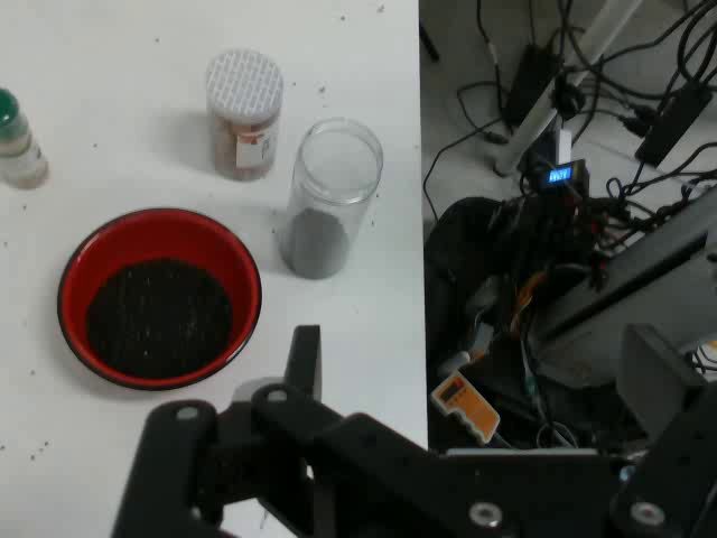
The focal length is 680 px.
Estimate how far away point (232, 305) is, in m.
0.598
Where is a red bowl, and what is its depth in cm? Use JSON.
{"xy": [150, 234], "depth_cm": 58.5}
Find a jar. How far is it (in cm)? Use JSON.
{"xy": [244, 83], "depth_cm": 56.4}
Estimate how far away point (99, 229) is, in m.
0.561
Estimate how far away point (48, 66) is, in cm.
67.0
